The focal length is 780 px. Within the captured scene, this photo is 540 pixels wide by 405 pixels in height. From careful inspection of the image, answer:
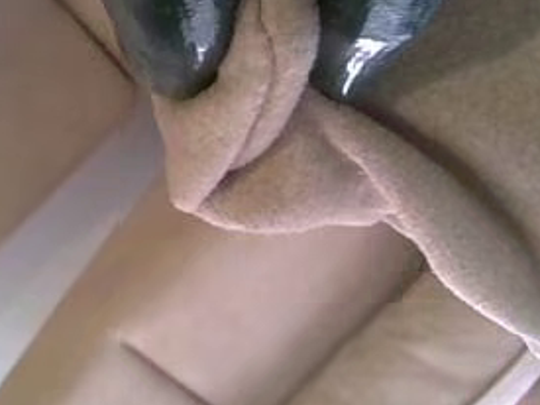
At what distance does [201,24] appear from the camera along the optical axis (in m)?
0.071

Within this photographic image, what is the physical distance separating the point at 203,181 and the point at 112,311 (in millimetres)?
885

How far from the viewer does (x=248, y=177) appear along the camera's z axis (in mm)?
97

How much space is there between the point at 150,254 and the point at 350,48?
35.12 inches

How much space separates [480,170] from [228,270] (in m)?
0.859

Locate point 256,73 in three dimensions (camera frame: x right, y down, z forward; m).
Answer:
(-0.001, -0.013, 0.077)

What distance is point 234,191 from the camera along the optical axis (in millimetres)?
98

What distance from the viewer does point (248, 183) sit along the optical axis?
0.097 m

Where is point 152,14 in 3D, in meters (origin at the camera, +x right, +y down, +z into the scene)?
(-0.011, -0.017, 0.069)

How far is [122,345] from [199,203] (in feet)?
2.922

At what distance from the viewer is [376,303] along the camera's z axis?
1084 mm

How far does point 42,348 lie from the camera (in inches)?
37.86

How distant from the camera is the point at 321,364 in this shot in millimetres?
1081

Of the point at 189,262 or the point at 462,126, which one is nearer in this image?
the point at 462,126

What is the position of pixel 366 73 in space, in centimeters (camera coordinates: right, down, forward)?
(1.0, -1.4, 8.4)

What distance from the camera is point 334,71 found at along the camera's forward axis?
85mm

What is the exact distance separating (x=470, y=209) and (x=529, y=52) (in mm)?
23

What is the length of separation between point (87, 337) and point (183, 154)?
0.900 m

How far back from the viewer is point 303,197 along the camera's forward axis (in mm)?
101
